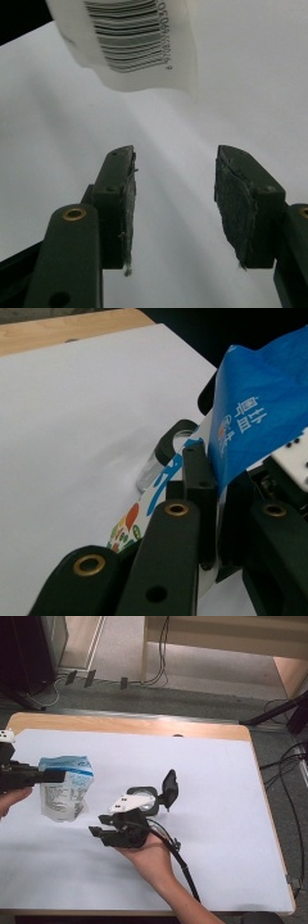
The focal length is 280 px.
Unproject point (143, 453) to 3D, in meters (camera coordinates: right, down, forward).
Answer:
(-0.014, -0.011, 0.380)

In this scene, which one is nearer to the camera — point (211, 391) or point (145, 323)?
point (211, 391)

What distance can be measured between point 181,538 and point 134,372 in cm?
45.4

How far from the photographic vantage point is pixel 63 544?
0.276 metres

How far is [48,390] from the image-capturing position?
38.7cm

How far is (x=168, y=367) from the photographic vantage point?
0.533 metres

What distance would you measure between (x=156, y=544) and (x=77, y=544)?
0.786 ft

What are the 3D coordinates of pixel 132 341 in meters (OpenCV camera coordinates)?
(-0.040, -0.231, 0.541)

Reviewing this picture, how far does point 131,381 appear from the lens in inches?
18.30

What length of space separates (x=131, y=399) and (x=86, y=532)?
0.738 feet

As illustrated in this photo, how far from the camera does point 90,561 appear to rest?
0.062 meters

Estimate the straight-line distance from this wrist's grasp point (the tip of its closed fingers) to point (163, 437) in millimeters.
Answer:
187

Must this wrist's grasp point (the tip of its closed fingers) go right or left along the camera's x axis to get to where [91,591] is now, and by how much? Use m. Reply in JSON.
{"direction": "left", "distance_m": 0.032}

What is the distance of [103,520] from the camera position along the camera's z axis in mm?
304

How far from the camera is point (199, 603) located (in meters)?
0.285

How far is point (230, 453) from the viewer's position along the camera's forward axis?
0.080m

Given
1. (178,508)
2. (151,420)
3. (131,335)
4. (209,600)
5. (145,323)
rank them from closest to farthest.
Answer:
(178,508), (209,600), (151,420), (131,335), (145,323)

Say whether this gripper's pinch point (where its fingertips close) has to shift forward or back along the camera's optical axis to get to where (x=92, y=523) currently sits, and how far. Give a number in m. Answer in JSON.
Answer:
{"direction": "forward", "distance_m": 0.188}

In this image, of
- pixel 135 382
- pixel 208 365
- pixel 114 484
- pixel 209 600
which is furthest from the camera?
pixel 208 365

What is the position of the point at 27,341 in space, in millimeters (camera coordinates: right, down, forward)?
(-201, -192, 464)

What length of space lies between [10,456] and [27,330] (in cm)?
27.9

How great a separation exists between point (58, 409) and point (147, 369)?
0.198 m

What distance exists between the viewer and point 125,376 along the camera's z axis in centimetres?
46.6

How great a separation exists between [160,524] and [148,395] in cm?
40.8

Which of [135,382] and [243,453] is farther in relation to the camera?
[135,382]

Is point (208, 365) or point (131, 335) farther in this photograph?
point (208, 365)

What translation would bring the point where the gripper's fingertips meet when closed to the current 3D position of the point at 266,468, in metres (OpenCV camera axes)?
(0.068, 0.004, 0.102)
